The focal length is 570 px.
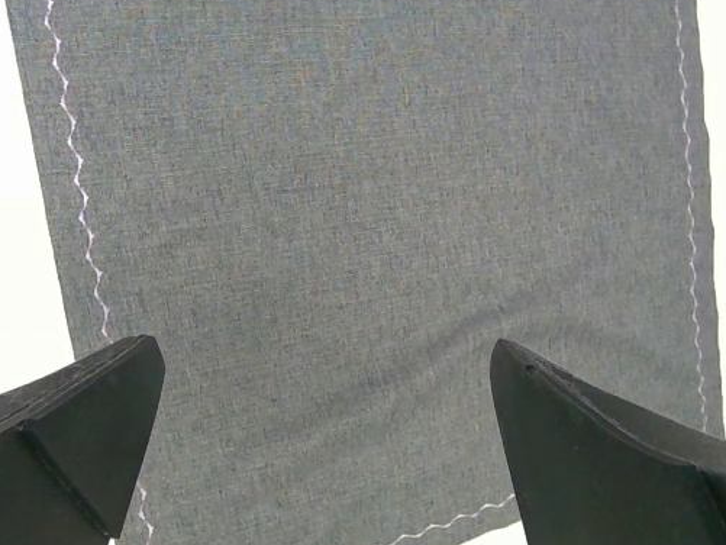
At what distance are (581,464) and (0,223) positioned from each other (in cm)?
31.9

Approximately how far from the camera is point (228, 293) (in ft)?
1.140

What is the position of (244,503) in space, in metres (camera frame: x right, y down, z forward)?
(-0.076, 0.148, 0.356)

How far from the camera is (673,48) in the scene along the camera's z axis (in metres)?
0.463

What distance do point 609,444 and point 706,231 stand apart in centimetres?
47.7

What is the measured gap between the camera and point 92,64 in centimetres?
31.5

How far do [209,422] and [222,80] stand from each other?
0.209 m

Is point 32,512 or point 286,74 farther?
point 286,74

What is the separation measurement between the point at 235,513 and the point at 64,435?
288 millimetres

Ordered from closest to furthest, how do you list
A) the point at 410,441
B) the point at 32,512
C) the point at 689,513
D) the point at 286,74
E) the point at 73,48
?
the point at 689,513, the point at 32,512, the point at 73,48, the point at 286,74, the point at 410,441

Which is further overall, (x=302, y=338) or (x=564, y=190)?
(x=564, y=190)

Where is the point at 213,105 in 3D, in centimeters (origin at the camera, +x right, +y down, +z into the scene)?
(-9.0, -10.1, 34.0)

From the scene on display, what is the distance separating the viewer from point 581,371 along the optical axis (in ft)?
1.466

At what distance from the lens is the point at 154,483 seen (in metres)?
0.336

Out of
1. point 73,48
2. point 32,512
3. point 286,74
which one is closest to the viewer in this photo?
point 32,512

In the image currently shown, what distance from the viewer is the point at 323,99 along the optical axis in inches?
14.34

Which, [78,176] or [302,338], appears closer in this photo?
[78,176]

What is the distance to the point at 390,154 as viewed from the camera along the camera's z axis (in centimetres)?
38.2

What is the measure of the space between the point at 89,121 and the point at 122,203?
4.9 centimetres

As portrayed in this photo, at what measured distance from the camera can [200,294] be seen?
34.2 centimetres

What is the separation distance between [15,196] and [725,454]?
1.107 feet

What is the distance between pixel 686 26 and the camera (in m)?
0.466

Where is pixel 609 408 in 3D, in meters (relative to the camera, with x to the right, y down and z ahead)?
(0.042, 0.023, 0.097)
